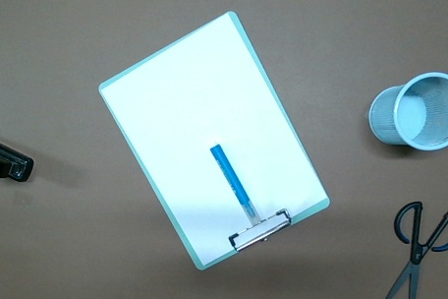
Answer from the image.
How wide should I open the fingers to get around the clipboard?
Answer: About 22.0 centimeters.
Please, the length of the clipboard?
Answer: About 30.9 centimeters.
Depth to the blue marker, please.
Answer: About 54.4 centimeters.
